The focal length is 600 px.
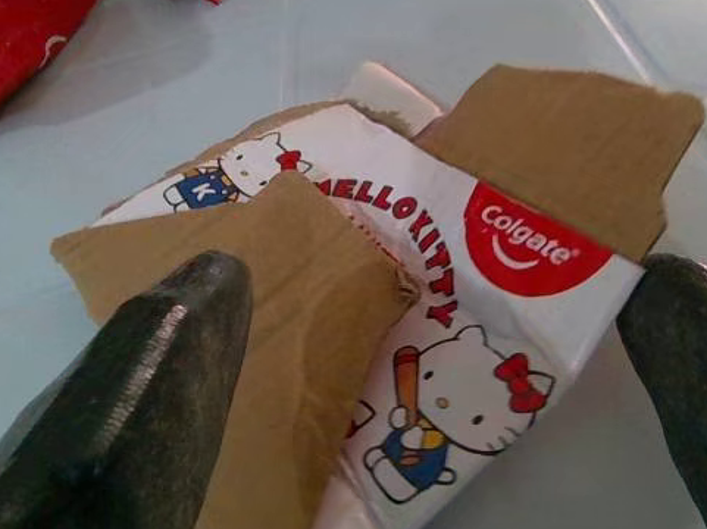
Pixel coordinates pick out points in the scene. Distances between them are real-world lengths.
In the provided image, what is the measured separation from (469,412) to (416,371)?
0.012m

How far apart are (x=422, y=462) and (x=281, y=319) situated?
0.038 m

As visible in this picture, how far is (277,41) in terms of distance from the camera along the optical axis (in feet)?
0.725

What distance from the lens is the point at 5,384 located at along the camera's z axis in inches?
5.62

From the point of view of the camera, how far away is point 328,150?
14.9 cm

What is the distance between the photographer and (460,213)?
0.118 m

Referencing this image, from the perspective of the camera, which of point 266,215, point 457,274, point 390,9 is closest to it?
point 457,274

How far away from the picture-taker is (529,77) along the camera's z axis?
13.1 cm

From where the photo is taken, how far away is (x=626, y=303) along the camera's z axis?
97 mm

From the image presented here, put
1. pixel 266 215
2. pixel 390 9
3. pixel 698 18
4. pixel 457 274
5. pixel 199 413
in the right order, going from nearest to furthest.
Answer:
pixel 199 413 → pixel 457 274 → pixel 266 215 → pixel 698 18 → pixel 390 9

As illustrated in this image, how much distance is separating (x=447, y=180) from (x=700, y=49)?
0.363ft

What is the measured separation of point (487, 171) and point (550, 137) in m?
0.014

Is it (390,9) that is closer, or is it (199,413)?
(199,413)

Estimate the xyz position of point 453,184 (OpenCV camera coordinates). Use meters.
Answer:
(0.021, -0.017, 0.124)

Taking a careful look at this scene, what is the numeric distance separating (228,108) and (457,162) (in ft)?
0.332

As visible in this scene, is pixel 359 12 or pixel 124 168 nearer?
pixel 124 168

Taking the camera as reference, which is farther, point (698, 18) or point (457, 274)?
point (698, 18)

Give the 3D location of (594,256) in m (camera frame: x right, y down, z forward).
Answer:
(0.041, -0.001, 0.099)

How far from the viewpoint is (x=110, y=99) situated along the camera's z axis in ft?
0.708

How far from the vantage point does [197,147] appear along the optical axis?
0.620 ft

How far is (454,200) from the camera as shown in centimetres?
12.1

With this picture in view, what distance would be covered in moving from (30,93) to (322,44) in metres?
0.111

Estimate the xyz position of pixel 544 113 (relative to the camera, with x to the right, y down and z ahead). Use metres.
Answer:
(0.041, -0.032, 0.123)
